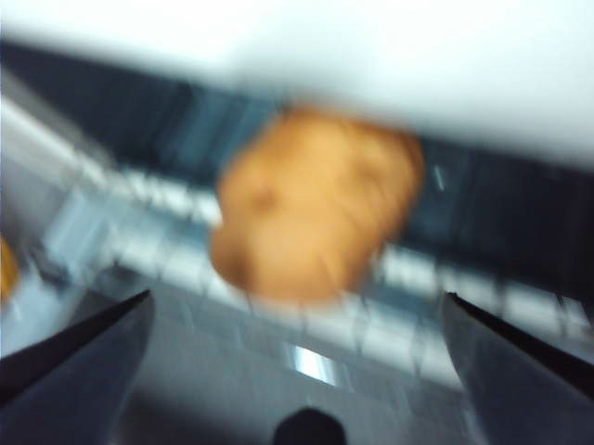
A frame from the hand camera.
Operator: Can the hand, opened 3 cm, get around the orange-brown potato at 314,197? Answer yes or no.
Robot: no
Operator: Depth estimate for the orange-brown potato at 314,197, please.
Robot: approximately 124 mm
